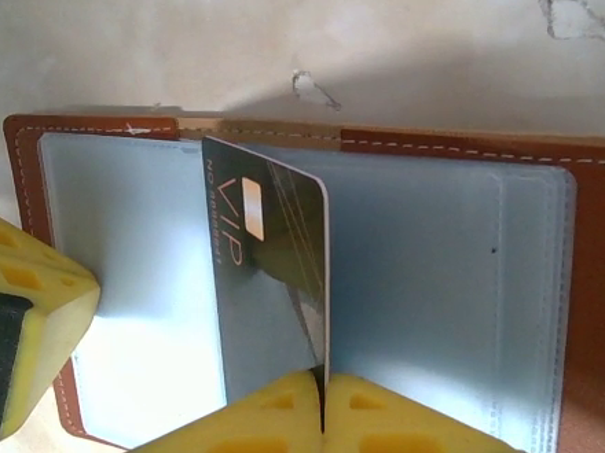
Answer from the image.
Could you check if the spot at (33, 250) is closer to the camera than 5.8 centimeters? No
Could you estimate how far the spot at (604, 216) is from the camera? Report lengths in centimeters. 9.7
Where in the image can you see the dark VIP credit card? (274, 276)
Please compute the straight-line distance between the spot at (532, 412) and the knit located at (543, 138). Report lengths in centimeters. Not in this picture
